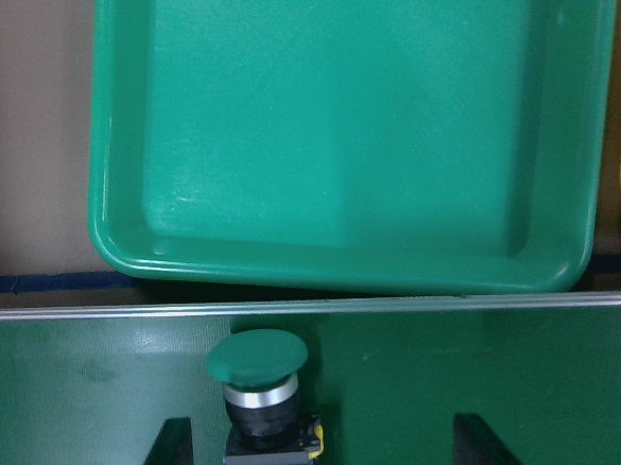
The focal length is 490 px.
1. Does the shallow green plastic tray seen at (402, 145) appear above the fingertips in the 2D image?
Yes.
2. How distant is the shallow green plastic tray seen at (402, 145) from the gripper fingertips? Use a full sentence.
The gap from the gripper tips to the shallow green plastic tray seen at (402, 145) is around 16.2 cm.
